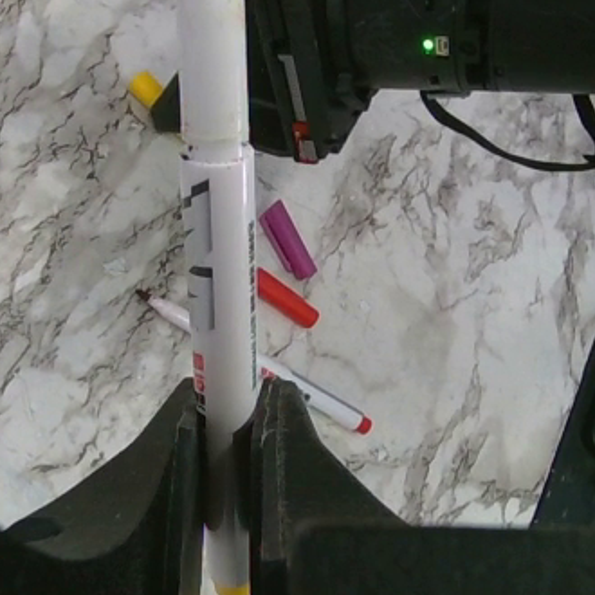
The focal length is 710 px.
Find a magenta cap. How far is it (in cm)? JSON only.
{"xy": [276, 222], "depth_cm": 35.6}
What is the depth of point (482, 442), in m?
0.406
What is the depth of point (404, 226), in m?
0.418
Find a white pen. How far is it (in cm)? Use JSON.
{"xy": [217, 164], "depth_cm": 9.2}
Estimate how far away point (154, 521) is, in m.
0.079
